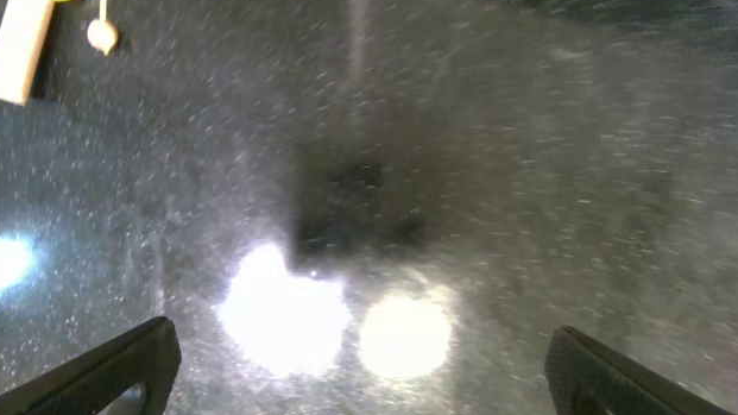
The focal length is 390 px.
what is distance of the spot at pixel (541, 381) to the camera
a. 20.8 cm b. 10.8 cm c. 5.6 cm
a
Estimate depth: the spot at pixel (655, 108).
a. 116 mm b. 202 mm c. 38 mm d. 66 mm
b
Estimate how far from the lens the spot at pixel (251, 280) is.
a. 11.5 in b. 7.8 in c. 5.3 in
b
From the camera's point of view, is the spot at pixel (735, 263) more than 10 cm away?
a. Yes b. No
a
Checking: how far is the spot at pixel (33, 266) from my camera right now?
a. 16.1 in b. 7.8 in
b
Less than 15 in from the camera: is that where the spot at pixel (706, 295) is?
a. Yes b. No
a
